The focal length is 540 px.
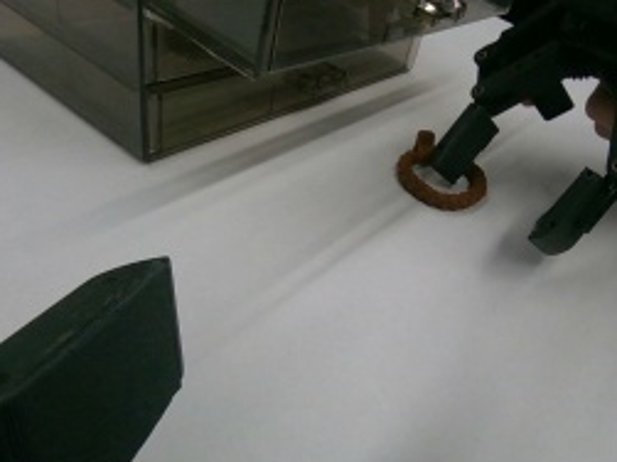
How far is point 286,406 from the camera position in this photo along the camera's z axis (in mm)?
175

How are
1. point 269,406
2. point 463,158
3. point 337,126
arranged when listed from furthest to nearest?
point 337,126 → point 463,158 → point 269,406

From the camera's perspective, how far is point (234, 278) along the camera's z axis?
0.699 feet

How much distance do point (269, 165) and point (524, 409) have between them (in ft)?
0.540

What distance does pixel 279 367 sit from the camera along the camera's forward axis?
0.186 meters

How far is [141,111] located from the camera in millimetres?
242

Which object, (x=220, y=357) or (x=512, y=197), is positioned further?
(x=512, y=197)

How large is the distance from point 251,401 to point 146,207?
4.00 inches

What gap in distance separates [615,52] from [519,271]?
10.9 centimetres

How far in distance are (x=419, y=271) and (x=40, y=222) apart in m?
0.152

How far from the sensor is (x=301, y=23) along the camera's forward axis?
19.0 centimetres

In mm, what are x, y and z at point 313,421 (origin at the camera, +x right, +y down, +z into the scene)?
(2, 61, 172)

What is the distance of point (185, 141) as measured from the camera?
268mm

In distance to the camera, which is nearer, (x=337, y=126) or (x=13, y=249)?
(x=13, y=249)

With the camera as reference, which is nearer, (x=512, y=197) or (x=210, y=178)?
(x=210, y=178)

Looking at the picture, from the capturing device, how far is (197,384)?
17.7cm

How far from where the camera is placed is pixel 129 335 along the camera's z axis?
0.265 ft

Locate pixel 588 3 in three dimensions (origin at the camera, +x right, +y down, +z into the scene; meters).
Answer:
(0.123, -0.101, 0.220)

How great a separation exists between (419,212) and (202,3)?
13.6cm

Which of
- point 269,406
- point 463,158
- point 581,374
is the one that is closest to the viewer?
point 269,406

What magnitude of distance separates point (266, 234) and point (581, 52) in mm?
171

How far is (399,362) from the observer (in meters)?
0.195

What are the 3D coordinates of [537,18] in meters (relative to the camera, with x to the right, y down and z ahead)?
(0.115, -0.108, 0.256)
